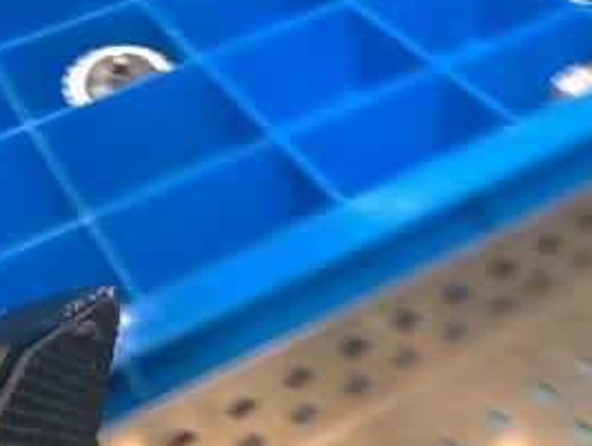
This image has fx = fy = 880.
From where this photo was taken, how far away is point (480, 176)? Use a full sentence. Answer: Point (480, 176) has a depth from the camera of 22.1 centimetres.
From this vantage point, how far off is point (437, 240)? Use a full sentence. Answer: Along the camera's viewing axis, point (437, 240) is 22.3 centimetres out.
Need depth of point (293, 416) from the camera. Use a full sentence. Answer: Seen from the camera, point (293, 416) lies at a depth of 22.0 centimetres.
